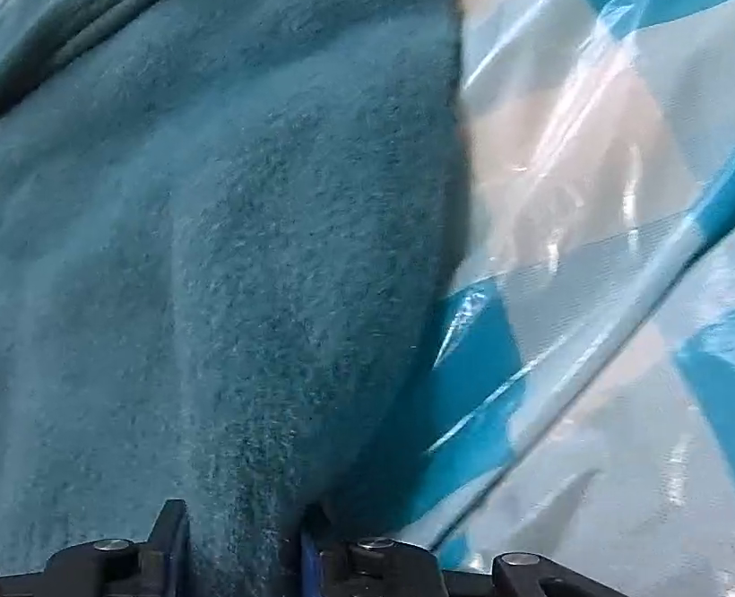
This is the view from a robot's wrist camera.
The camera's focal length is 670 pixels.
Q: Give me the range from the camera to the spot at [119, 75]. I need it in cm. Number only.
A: 30.0
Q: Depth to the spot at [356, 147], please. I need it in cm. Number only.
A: 18.0
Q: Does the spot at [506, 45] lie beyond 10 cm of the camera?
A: Yes.
